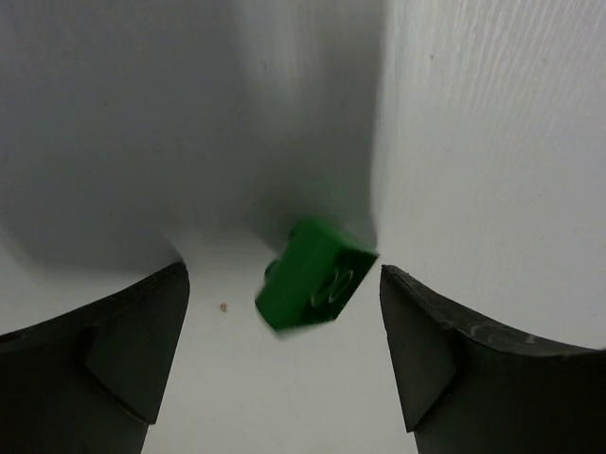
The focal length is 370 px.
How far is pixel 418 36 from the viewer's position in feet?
0.328

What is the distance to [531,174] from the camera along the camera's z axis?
0.466 ft

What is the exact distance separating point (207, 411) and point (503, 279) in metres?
0.207

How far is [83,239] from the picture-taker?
5.21 inches

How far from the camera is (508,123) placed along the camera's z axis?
124 mm

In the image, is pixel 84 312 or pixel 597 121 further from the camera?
pixel 597 121

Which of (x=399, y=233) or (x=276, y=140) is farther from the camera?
(x=399, y=233)

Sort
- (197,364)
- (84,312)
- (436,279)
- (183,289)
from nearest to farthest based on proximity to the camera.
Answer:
(84,312), (183,289), (436,279), (197,364)

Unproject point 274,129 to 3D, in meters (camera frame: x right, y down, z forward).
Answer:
(-0.007, -0.031, 0.113)

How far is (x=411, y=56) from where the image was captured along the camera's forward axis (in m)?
0.103

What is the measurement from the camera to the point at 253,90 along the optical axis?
10.4 cm

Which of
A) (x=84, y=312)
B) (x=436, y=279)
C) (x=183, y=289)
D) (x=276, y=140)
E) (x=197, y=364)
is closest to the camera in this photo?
(x=84, y=312)

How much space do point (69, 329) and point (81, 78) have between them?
0.063m

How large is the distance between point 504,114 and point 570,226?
83mm

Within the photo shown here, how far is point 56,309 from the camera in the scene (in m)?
0.157

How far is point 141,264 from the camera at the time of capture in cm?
14.5

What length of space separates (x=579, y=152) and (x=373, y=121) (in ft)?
0.278

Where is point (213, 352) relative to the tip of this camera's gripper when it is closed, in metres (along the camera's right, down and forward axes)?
(-0.039, 0.049, 0.051)

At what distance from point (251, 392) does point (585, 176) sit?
217 mm

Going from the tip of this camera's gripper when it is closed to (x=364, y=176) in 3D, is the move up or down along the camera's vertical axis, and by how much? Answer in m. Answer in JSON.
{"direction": "up", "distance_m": 0.036}

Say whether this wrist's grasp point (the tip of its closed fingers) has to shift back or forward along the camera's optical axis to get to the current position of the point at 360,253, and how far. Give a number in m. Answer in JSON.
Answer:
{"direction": "back", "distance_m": 0.023}

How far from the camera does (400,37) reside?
0.326 feet

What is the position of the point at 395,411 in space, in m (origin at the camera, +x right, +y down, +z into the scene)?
(0.084, 0.154, 0.313)

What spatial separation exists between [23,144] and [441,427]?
0.133 meters

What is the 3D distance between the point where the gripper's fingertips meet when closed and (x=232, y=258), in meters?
0.021

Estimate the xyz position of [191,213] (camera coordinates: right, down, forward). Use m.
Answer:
(-0.037, -0.006, 0.131)

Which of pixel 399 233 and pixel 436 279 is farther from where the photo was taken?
pixel 436 279
